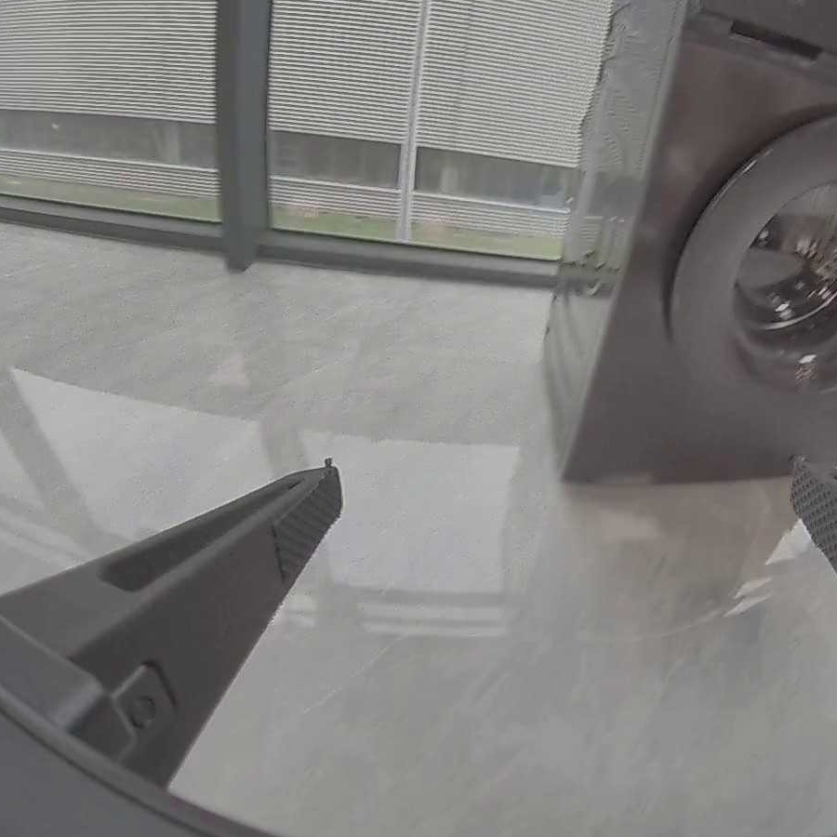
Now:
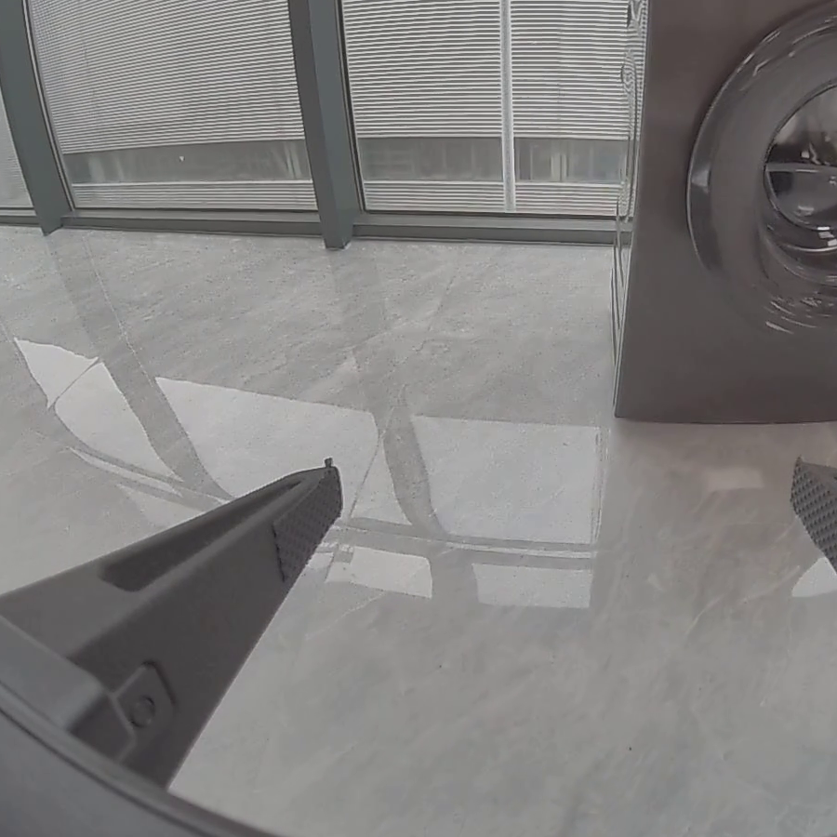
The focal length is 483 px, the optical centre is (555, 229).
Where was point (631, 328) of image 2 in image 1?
[592, 398]
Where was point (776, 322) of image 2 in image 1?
[728, 393]
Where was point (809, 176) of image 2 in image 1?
[776, 261]
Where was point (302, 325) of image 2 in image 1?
[205, 361]
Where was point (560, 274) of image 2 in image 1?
[485, 317]
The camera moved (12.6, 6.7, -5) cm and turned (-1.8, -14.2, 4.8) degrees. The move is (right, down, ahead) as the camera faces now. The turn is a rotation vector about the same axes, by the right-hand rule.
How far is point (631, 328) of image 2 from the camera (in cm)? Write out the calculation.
In image 1: (592, 398)
Lens distortion: small
Corrected for the turn = (592, 398) rotated by (1.8, 14.2, -4.8) degrees = (731, 381)
Shift in x = 731 - 631 = 100 px
Pixels from centre = 731 - 555 = 176 px
Depth = (focal length * move right - pixels from centre * move ahead) / shift = (483 * 12.6 - 176 * (-5)) / 100 = (6085.8 - (-880)) / 100 = 6965.8 / 100 = 69.7 cm
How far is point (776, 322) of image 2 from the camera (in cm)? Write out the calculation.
In image 1: (728, 393)
Lens distortion: too large to triangulate
Depth: about 67.5 cm
